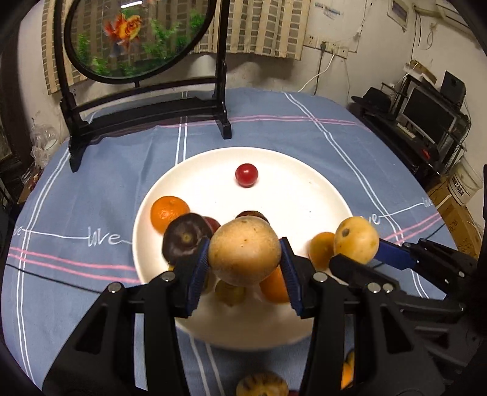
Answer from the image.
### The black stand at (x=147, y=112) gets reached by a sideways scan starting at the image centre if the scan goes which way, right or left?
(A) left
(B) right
A

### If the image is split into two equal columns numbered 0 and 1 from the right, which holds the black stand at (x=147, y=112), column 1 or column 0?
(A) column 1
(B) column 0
A

